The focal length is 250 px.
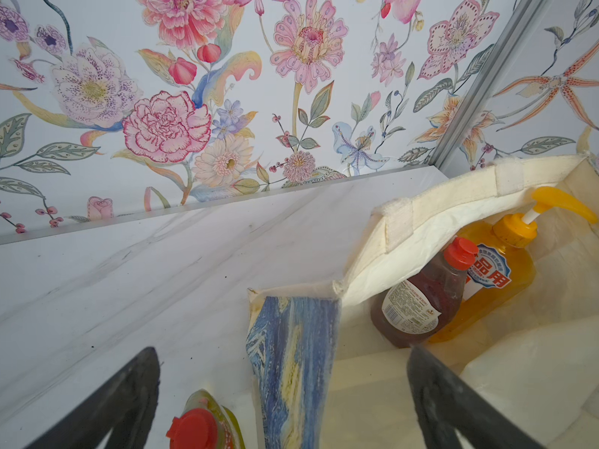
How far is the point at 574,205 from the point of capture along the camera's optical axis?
0.869 ft

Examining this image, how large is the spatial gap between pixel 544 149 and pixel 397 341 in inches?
21.83

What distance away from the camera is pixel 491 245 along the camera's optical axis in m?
0.310

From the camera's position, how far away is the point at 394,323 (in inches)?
14.96

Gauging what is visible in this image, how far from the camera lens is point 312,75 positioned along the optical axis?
1.612ft

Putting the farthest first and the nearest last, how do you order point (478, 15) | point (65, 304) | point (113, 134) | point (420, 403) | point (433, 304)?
1. point (478, 15)
2. point (113, 134)
3. point (65, 304)
4. point (433, 304)
5. point (420, 403)

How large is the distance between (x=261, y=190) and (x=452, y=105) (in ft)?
1.828

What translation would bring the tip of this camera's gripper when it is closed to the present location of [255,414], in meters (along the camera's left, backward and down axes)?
(0.052, -0.232, 0.181)

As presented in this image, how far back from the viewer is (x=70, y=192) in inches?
17.53

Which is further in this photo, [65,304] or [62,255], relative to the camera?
[62,255]

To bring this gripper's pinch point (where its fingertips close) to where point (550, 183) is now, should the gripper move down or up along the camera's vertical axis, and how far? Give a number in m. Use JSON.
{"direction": "up", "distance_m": 0.090}

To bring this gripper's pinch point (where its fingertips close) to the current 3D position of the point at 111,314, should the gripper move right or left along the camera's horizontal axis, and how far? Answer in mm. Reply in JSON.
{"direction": "left", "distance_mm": 288}

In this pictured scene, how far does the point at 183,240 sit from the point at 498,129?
2.620ft

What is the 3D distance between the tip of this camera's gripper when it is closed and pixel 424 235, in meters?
0.177

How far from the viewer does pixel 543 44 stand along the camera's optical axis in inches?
22.18

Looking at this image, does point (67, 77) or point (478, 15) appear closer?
point (67, 77)

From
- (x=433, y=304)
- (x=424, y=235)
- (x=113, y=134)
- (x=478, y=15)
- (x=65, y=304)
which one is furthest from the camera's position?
(x=478, y=15)

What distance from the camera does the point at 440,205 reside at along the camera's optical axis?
23.9 centimetres

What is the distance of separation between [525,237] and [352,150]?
440mm

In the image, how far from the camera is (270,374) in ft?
0.740

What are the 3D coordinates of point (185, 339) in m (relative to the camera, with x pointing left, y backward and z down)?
(0.173, -0.374, 0.163)

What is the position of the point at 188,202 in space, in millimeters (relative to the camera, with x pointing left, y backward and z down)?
(257, -562, -47)

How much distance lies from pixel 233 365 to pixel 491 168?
1.293ft

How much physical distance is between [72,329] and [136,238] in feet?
0.545

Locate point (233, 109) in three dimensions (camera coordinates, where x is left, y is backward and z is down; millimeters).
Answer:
(129, -471, -206)

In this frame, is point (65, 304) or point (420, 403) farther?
point (65, 304)

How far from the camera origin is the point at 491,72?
0.641 metres
